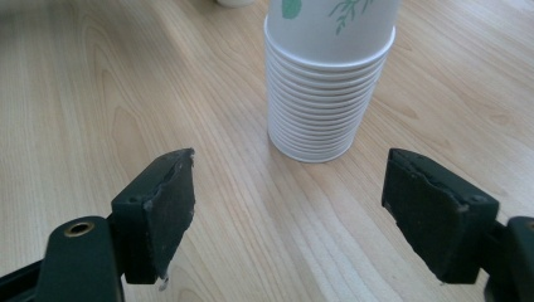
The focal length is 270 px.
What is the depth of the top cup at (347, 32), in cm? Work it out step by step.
Real size ~ 6.1 cm
Edge pixels: (268, 32), (391, 32)
Size in pixels = 391 - 268 = 123 px
Depth = focal length * real size / size in pixels = 270 * 6.1 / 123 = 13.4 cm
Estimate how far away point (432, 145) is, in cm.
22.0
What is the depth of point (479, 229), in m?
0.064
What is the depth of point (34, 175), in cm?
21.7
